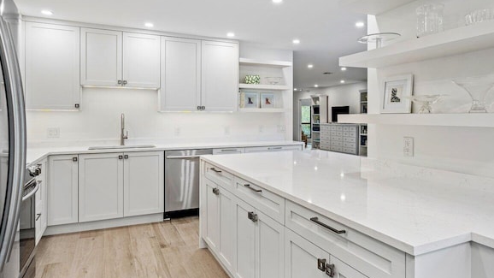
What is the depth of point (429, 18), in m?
1.86
